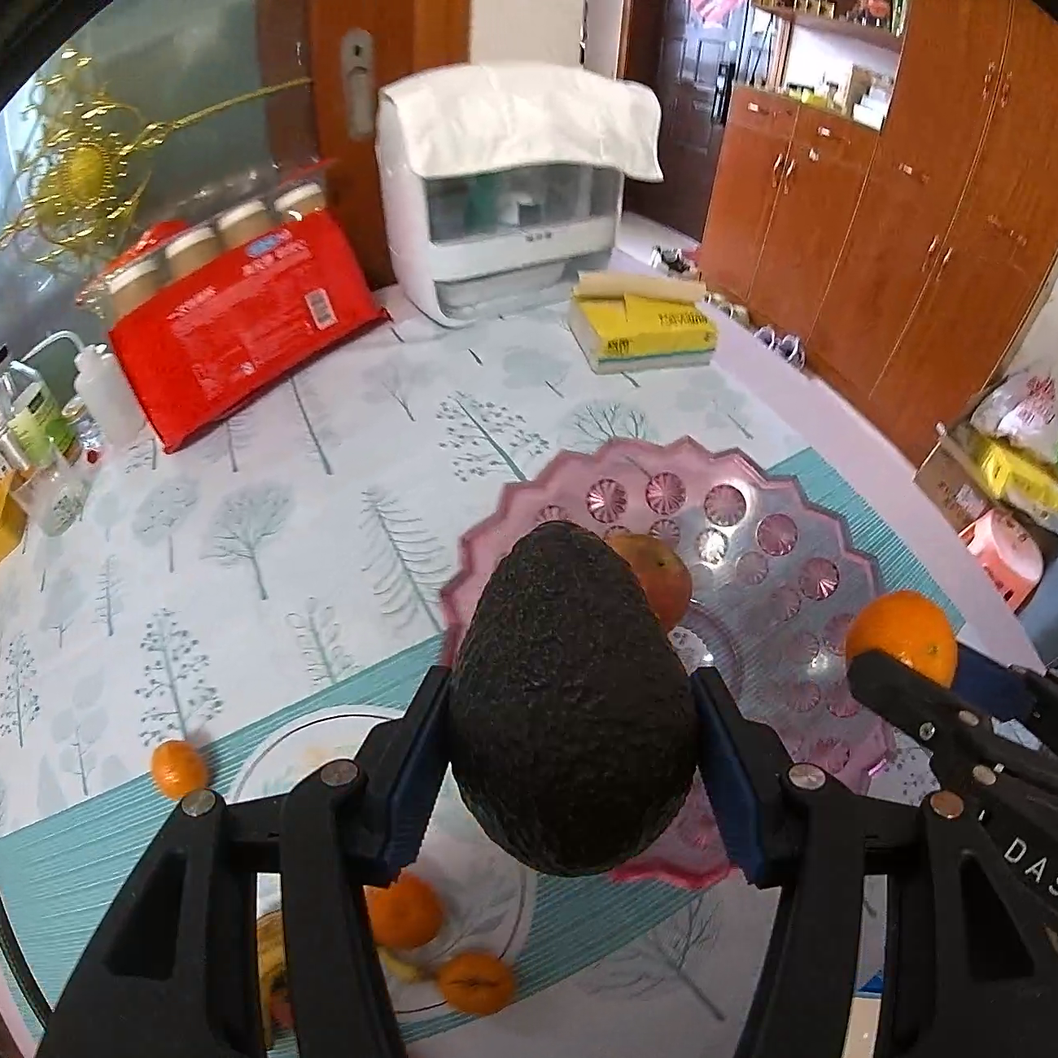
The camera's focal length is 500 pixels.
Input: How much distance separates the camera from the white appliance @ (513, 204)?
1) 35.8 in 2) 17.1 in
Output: 2
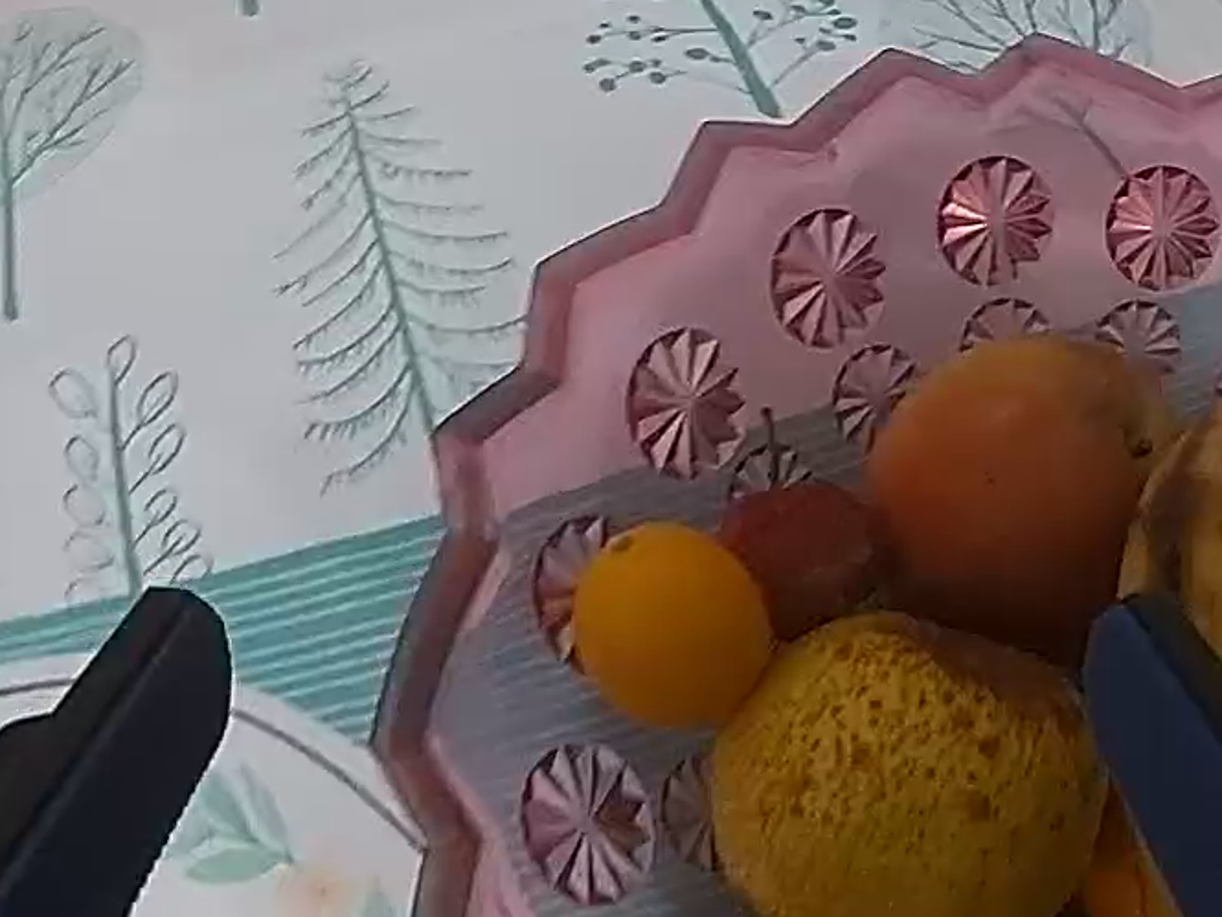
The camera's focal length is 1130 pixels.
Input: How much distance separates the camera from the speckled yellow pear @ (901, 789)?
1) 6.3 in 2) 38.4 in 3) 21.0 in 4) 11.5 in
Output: 1
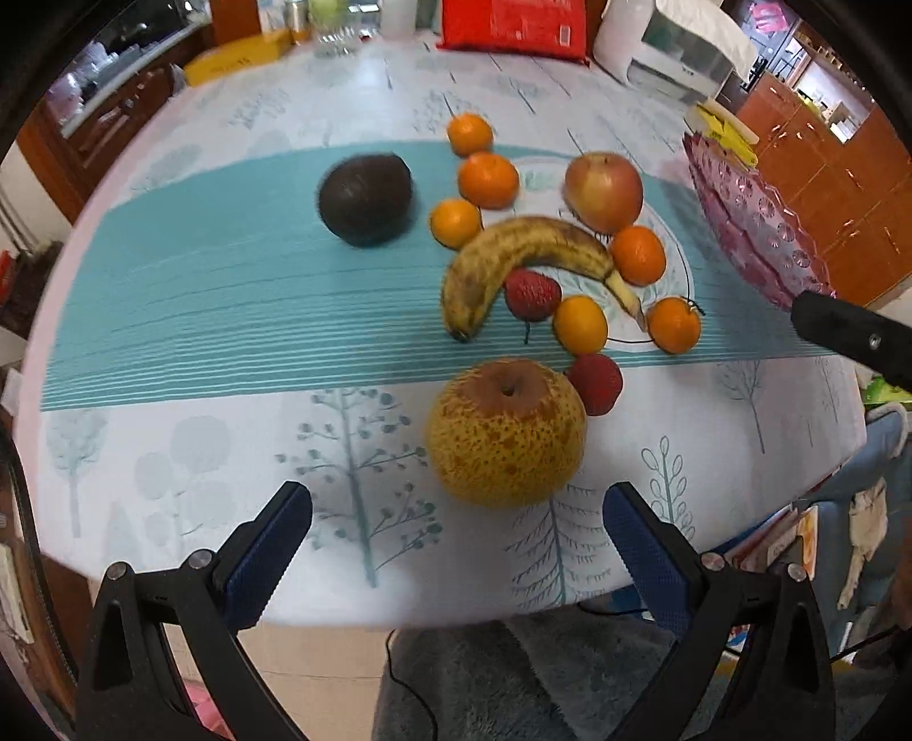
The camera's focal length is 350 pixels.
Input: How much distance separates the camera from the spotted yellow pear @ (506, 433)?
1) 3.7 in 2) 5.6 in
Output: 2
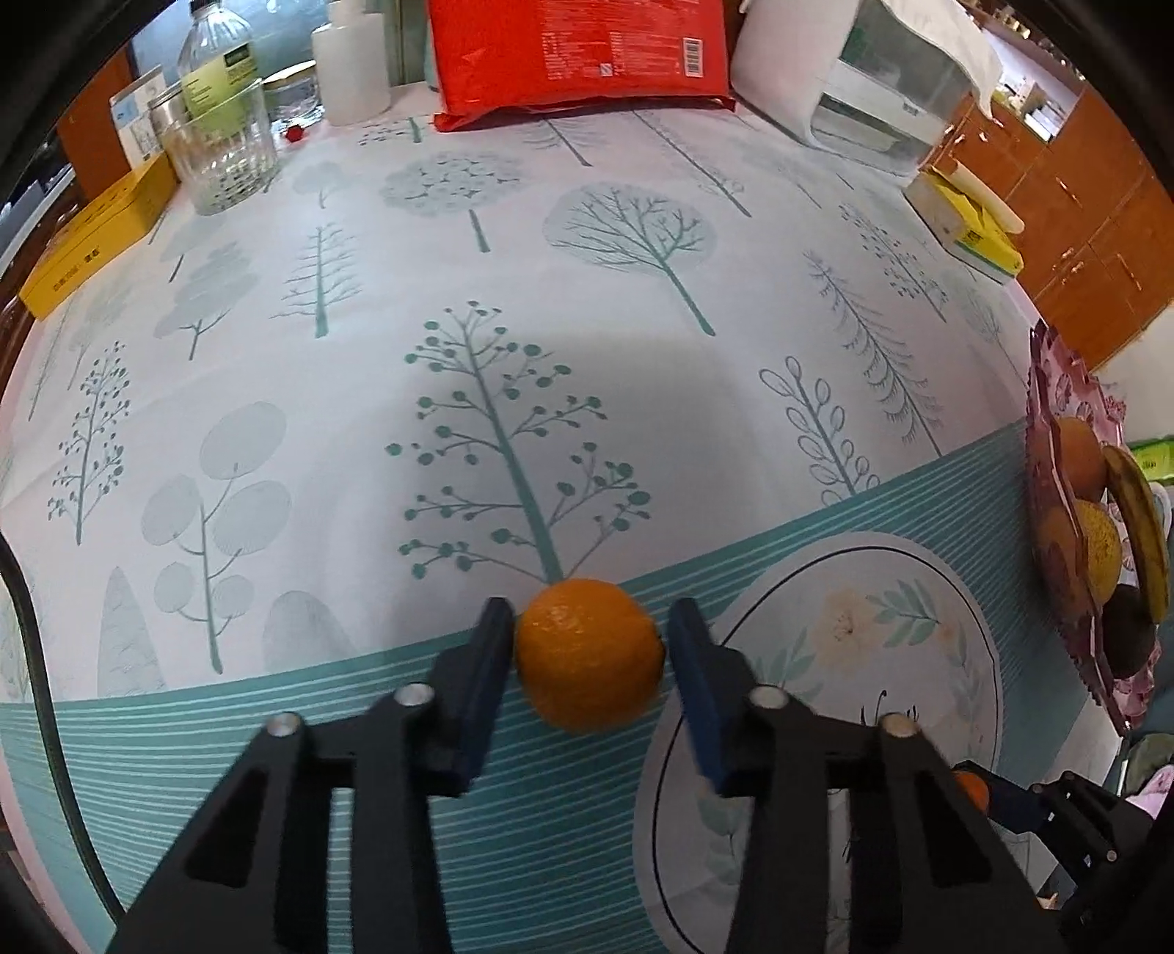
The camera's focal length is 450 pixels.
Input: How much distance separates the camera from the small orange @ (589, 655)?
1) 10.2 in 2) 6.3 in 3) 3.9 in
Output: 3
